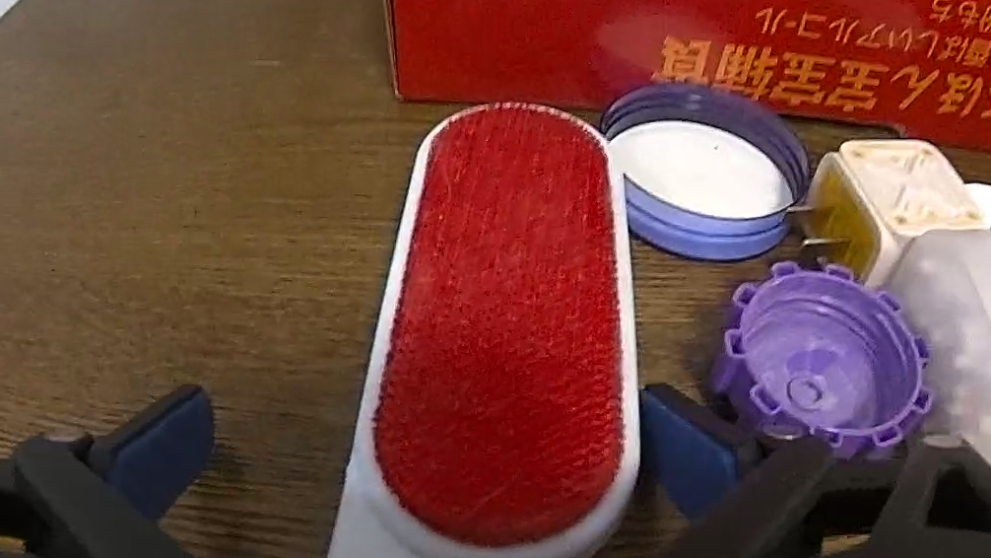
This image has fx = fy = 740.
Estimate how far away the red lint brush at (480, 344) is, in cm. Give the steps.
Real size: about 5.4 cm
Opposite edges: (376, 329), (637, 369)
Apparent size = sqrt((637 - 376)^2 + (369 - 329)^2) = 264 px
Depth = focal length * real size / apparent size = 740 * 5.4 / 264 = 15.1 cm
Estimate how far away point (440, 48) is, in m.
0.235
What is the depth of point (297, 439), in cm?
16.2
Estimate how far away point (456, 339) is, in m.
0.144
